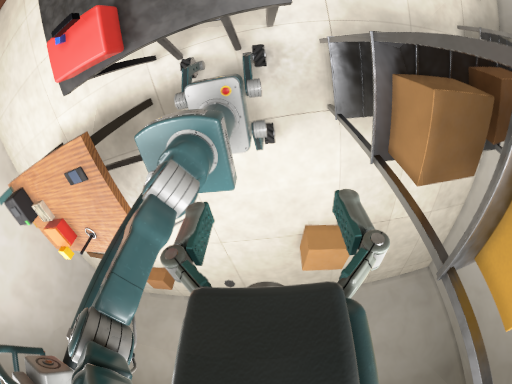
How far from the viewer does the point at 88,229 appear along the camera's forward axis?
3.423ft

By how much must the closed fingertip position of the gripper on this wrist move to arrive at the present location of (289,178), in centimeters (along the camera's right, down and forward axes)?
(25.5, -11.4, 153.7)

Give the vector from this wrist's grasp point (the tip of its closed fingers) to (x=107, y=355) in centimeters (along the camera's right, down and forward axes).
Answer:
(-18.6, 18.8, 3.5)

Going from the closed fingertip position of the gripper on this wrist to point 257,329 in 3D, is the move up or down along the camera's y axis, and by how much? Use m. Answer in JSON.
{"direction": "down", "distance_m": 0.016}

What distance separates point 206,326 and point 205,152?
1.802ft

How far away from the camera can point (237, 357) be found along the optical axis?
27 millimetres

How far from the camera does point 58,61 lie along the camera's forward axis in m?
0.356

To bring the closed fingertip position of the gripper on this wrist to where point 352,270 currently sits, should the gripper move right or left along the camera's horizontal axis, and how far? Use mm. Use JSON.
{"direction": "right", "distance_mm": 28}

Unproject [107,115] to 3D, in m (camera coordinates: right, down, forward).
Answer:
(-1.191, -0.614, 1.339)

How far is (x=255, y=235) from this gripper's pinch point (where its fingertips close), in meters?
2.022

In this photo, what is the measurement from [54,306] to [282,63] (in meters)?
4.379

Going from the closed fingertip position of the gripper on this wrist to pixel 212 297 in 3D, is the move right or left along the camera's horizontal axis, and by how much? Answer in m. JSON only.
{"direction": "left", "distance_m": 0.017}

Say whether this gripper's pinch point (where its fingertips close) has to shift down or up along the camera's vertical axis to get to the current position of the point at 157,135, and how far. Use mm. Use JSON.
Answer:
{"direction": "up", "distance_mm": 177}

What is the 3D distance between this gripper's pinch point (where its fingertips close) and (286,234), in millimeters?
2014

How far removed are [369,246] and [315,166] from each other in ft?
5.145

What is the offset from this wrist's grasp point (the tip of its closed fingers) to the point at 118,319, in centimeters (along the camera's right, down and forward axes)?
(-21.9, 18.7, 11.6)

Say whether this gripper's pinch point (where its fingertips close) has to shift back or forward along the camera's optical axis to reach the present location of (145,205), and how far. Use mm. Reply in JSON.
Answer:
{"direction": "forward", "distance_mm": 253}

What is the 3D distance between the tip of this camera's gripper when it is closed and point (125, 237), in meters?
0.344

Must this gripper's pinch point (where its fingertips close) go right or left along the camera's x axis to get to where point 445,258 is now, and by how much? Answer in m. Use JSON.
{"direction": "right", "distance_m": 0.424}

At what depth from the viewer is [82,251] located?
970 millimetres
